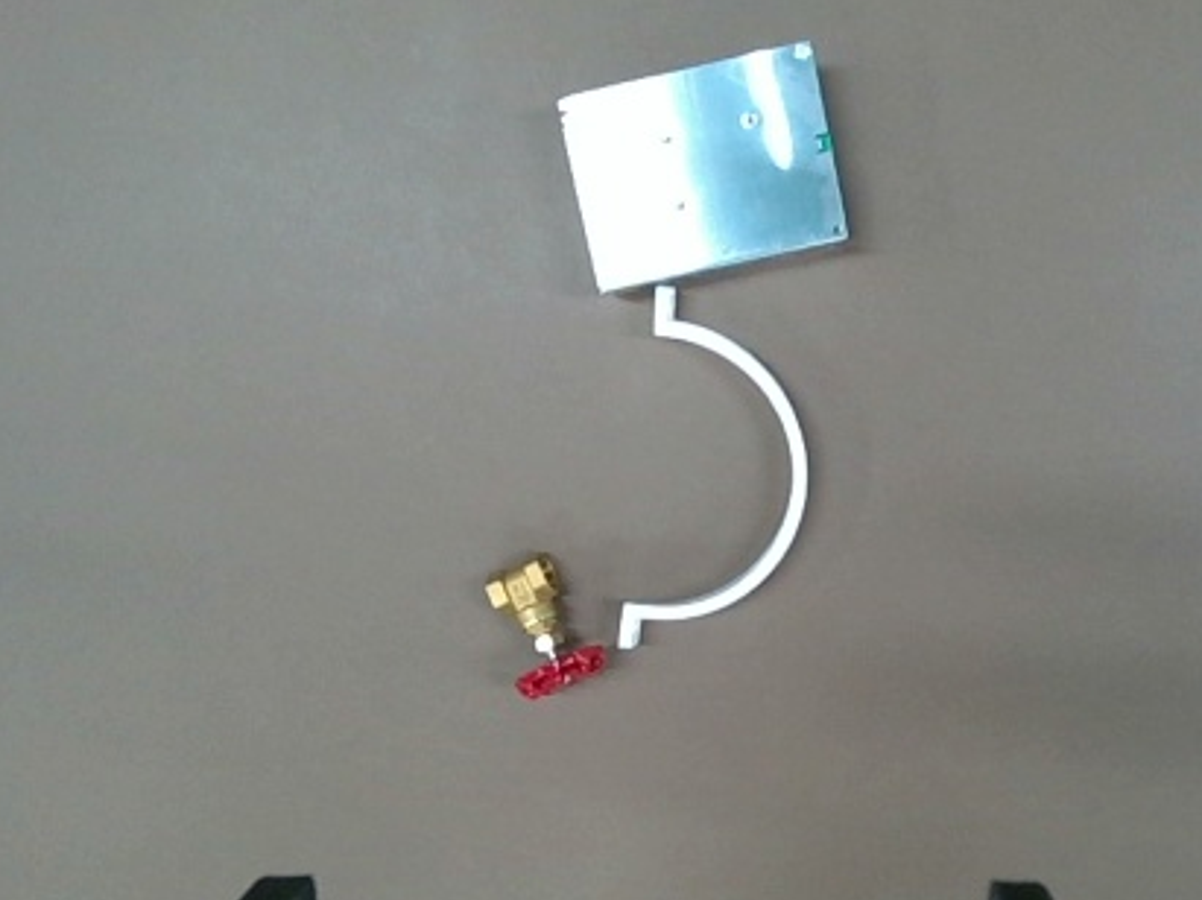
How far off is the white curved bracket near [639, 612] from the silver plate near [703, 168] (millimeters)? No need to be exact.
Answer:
Somewhere around 238 mm.
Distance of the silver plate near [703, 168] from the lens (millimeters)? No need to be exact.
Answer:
Close to 569 mm.
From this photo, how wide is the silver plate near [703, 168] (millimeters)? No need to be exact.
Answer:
128 mm wide.
